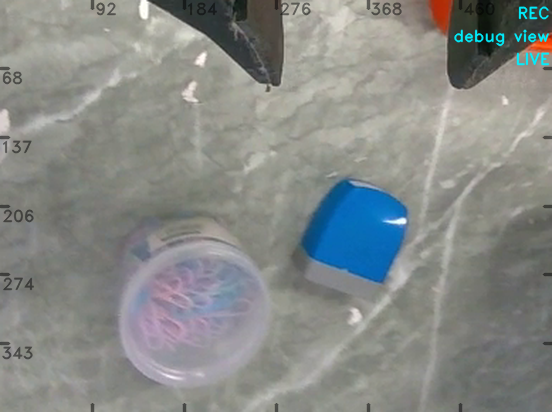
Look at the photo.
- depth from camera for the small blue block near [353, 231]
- 29.4 centimeters
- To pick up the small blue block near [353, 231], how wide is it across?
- 4.7 centimeters
